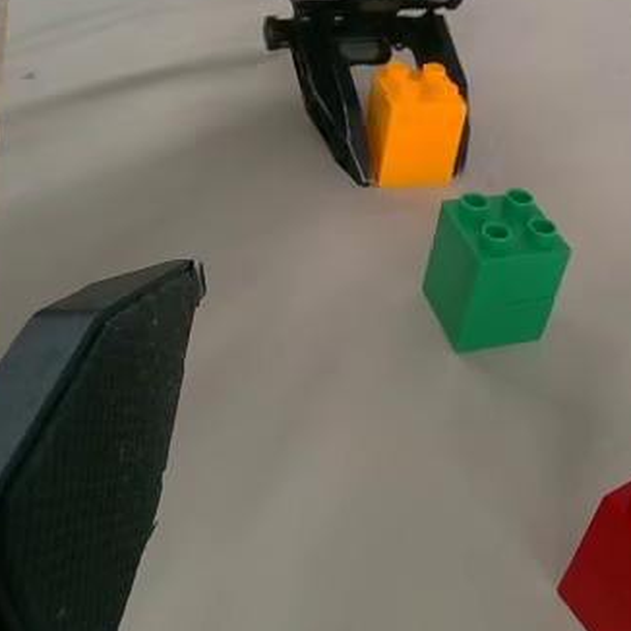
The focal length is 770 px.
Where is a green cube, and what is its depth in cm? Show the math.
Position in the image: (502, 256)
Endpoints: (491, 196), (503, 342)
Size in pixels = √((503 - 491)² + (342 - 196)²) = 146 px
Real size ≈ 4.6 cm
Distance = focal length × real size / size in pixels = 770 × 4.6 / 146 = 24.3 cm
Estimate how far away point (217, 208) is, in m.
0.277
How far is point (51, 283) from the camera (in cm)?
23.1
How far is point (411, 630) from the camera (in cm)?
16.4
